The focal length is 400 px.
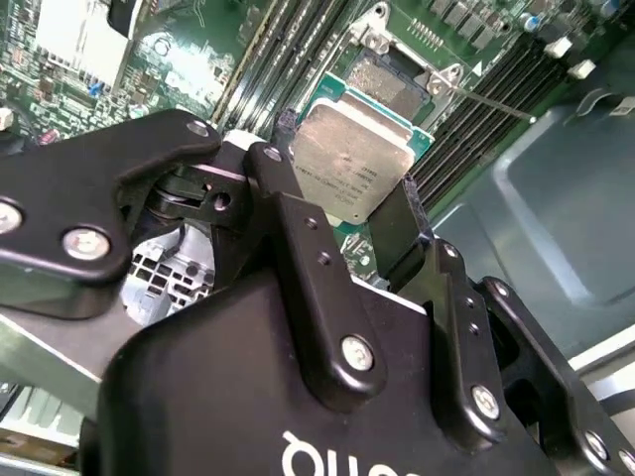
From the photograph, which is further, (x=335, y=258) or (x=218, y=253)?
(x=218, y=253)

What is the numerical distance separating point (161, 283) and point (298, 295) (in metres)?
0.281

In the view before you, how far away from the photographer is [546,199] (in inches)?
8.46

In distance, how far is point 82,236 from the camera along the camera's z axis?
0.063 meters

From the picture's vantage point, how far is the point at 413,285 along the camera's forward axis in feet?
0.400

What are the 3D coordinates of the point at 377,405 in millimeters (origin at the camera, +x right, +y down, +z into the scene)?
(11, 30, 69)

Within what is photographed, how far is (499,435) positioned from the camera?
70 mm

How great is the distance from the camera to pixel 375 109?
13.9cm

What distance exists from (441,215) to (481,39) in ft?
0.390

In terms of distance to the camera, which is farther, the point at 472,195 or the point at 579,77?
the point at 472,195

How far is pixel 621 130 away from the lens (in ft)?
0.638

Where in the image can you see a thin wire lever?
(484,100)

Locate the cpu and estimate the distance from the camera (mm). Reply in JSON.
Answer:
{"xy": [346, 144], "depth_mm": 139}

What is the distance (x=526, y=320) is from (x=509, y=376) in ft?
0.059

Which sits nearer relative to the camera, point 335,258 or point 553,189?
point 335,258

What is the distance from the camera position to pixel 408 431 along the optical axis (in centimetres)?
6.8

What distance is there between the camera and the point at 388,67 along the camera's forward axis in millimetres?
224

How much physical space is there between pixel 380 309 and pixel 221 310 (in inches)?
1.53

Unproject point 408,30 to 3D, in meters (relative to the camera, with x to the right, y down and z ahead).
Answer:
(0.051, -0.113, 0.214)
